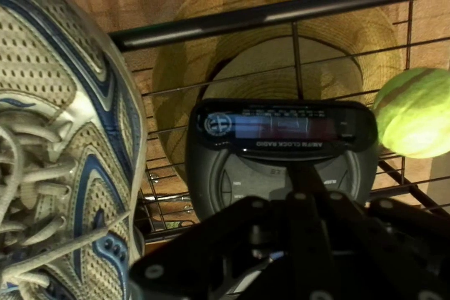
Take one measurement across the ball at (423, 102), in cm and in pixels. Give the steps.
Physical span ≈ 6.5 cm
Edges: (416, 67), (434, 157)
Apparent span = √((434 - 416)² + (157 - 67)²) = 92 px
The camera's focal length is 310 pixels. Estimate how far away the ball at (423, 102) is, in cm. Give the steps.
Distance = focal length · physical span / apparent span = 310 · 6.5 / 92 = 21.9 cm
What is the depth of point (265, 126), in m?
0.200
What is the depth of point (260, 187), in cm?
20.6
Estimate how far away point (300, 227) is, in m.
0.098
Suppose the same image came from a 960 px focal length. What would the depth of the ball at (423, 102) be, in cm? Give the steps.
Distance = focal length · physical span / apparent span = 960 · 6.5 / 92 = 67.8 cm
